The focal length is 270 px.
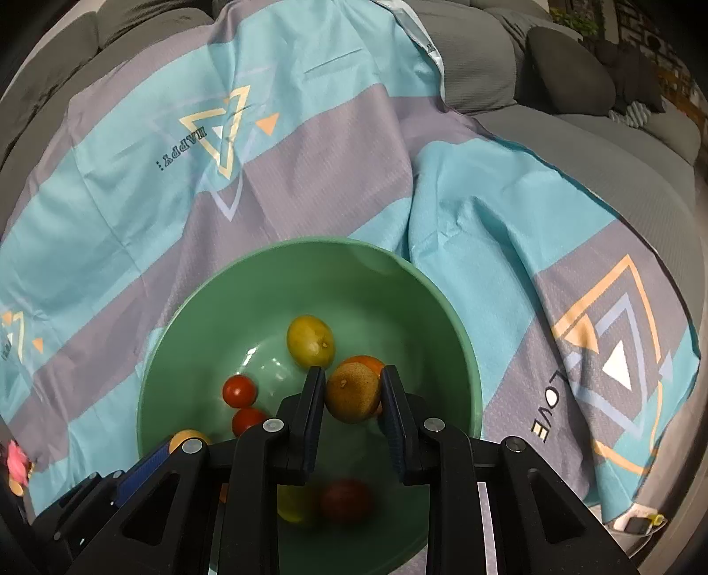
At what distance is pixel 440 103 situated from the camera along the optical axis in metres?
0.40

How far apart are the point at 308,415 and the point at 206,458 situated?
3.7cm

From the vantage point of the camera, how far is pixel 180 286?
0.24m

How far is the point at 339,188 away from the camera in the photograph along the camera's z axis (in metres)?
0.29

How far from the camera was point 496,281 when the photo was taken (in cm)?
21.9

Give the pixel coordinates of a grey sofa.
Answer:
(571,133)

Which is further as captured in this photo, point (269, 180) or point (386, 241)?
point (269, 180)

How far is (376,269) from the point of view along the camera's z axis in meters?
0.16

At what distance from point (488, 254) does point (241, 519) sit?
0.26 metres

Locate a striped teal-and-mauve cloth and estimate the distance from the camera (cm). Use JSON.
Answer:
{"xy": [336, 146], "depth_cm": 28.5}

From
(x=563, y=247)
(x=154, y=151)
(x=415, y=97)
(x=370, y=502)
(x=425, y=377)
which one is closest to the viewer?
(x=370, y=502)

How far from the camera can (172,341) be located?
0.548 feet

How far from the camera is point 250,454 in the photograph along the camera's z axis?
0.208 ft

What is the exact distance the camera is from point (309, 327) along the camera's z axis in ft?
0.62

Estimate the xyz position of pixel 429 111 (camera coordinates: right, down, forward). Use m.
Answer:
(0.141, -0.357, 0.400)

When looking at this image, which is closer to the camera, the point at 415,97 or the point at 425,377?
the point at 425,377

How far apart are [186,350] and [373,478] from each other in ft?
0.53

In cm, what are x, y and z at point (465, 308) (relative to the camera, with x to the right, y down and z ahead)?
(9.3, 0.4, 21.4)

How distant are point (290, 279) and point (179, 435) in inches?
5.15
